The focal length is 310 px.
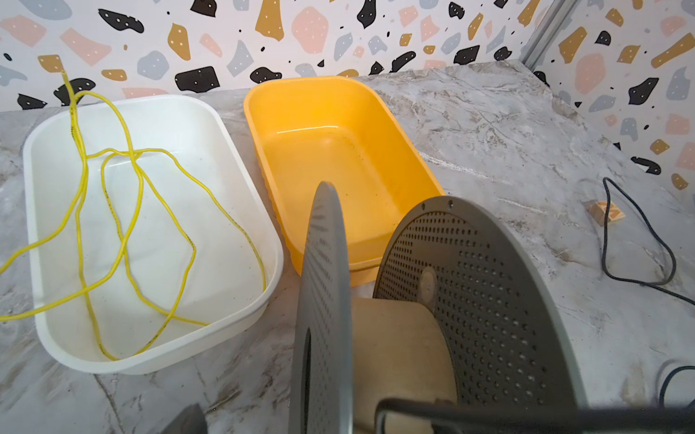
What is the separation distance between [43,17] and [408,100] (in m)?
0.466

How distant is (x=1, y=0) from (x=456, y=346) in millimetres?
493

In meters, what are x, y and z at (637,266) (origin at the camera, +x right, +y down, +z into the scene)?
(0.356, 0.059, 0.416)

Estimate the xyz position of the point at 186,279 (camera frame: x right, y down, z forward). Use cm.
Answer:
(-14.8, 5.4, 26.8)

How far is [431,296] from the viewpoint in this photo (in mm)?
162

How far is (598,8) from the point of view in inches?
24.71

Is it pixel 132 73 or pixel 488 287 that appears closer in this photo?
pixel 488 287

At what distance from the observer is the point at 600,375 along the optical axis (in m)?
0.313

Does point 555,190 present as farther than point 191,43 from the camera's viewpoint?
Yes

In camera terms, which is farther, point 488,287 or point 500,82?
point 500,82

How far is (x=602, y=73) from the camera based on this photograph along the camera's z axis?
2.092 feet

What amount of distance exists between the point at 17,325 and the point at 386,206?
1.178 ft

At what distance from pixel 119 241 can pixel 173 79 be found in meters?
0.249

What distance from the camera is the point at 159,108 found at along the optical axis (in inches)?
12.15

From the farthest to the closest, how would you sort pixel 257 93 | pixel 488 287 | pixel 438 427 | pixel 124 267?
pixel 257 93
pixel 124 267
pixel 488 287
pixel 438 427

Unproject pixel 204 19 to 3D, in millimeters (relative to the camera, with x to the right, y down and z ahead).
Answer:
(-182, -230, 398)

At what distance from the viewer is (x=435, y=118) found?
0.513 m

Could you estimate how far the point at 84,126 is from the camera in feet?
0.934

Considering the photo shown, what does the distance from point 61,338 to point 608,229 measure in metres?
0.592

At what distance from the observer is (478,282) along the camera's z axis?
0.423ft

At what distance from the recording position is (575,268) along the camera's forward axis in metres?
0.390

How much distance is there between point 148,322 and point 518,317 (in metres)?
0.268

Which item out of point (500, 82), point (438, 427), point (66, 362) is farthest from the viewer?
point (500, 82)
